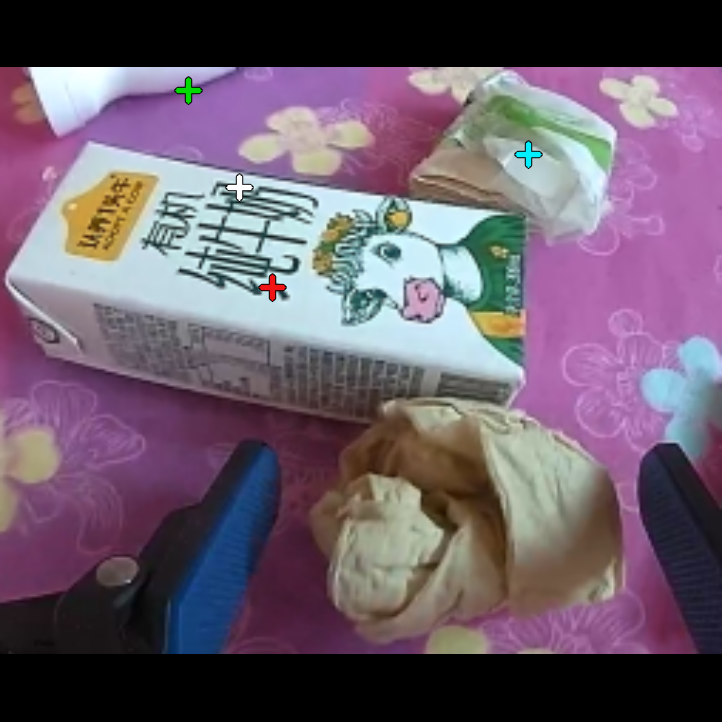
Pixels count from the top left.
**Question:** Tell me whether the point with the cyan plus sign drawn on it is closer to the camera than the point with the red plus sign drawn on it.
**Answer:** No.

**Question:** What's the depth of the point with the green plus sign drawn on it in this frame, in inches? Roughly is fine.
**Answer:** 8 inches.

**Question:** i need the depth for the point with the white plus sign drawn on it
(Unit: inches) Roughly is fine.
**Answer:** 5 inches.

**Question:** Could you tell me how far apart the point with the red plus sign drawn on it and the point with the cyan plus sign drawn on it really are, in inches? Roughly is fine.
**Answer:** 3 inches.

